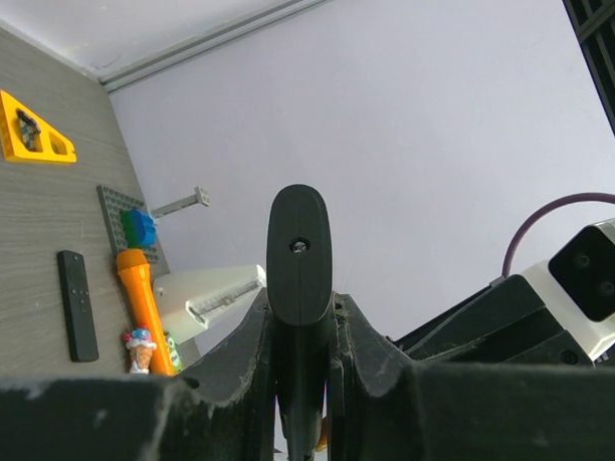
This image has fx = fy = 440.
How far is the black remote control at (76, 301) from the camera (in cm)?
59.6
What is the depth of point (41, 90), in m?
0.675
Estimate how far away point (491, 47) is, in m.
0.860
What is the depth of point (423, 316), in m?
0.875
